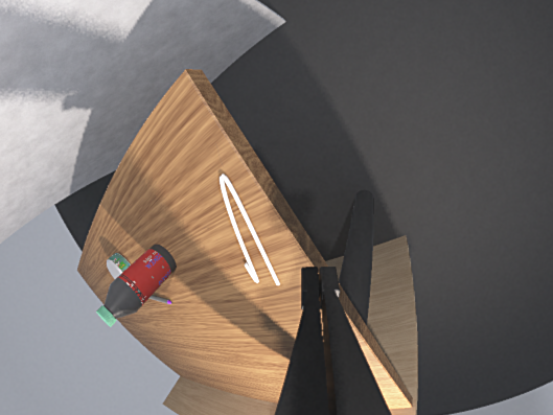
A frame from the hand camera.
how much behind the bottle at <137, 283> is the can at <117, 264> 5.1 in
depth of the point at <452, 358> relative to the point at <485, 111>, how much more 26.2 in
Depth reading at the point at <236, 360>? 18.8 in
